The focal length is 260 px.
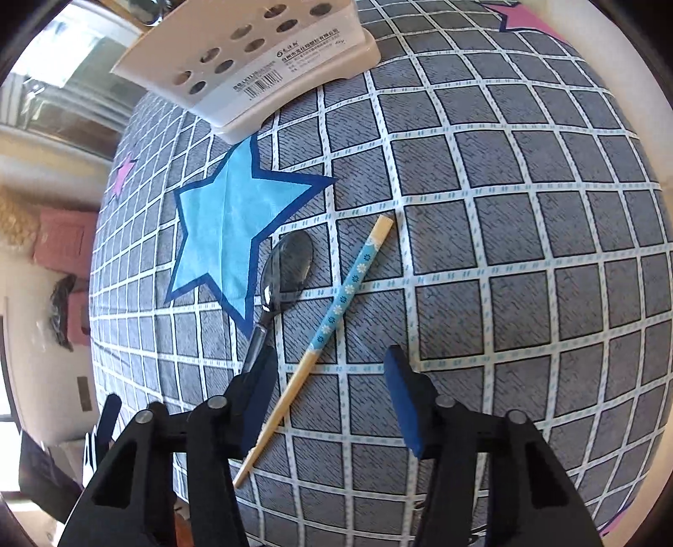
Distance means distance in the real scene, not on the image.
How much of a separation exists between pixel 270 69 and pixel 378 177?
4.41 inches

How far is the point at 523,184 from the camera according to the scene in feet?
0.336

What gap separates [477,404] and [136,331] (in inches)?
12.67

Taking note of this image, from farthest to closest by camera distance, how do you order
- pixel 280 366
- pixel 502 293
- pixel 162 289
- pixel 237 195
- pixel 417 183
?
pixel 162 289 → pixel 237 195 → pixel 280 366 → pixel 417 183 → pixel 502 293

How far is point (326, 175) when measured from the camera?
0.149 m

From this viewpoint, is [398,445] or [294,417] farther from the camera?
[294,417]

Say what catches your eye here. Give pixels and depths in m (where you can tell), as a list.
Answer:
- big blue star [236, 222]: 0.175 m
- checked tablecloth [525, 261]: 0.102 m
- chopstick [337, 312]: 0.136 m
- cream utensil holder [269, 59]
- dark spoon [286, 274]: 0.154 m

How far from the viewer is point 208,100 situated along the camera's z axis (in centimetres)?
13.6

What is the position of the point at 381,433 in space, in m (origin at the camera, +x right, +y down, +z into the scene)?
(0.029, 0.079, 0.124)

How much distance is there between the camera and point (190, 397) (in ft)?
0.608

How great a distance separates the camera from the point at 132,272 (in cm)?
24.5

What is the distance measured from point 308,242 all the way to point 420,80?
0.460ft

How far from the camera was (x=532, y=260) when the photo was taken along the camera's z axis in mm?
100

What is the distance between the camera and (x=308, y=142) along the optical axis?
15.7cm

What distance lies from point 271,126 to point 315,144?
51mm

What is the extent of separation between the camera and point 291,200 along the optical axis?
15.7 centimetres

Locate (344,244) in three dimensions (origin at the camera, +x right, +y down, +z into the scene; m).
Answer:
(0.008, -0.024, 0.141)

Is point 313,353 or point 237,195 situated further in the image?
point 237,195
